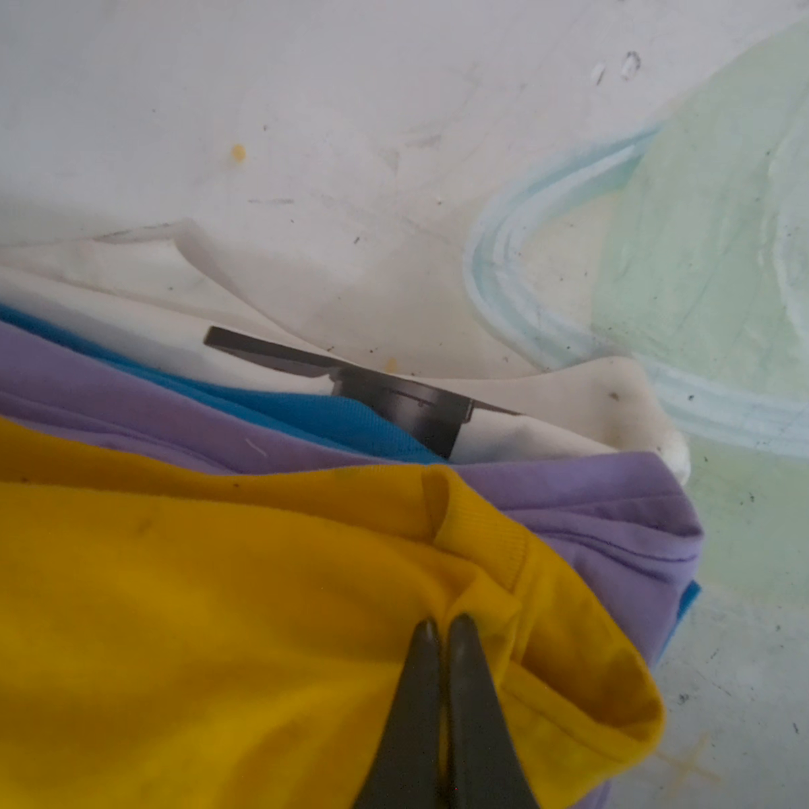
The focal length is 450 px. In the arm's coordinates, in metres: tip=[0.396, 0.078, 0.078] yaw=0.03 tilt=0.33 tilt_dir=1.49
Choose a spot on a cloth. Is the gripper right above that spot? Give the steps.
Cloth: pixel (607, 507)
Going straight down, the gripper lands at: (433, 517)
Error right in the picture ≈ 0.046 m
Error up in the picture ≈ 0.018 m
Picture right, in the arm's axes = (cos(yaw), sin(yaw)) = (cos(0.03), sin(0.03)) = (1.000, 0.030)
Picture up, in the arm's axes = (-sin(yaw), cos(yaw)) = (-0.030, 1.000)
Move = error right × picture right + error up × picture up = 0.046 × (1.000, 0.030) + 0.018 × (-0.030, 1.000) = (0.045, 0.019) m
New position = tip + move = (0.396, 0.078) + (0.045, 0.019) = (0.441, 0.097) m
Length of the move = √(0.045² + 0.019²) = 0.049 m
Lined up (within 0.02 m)? 0.049 ≥ 0.02, so no
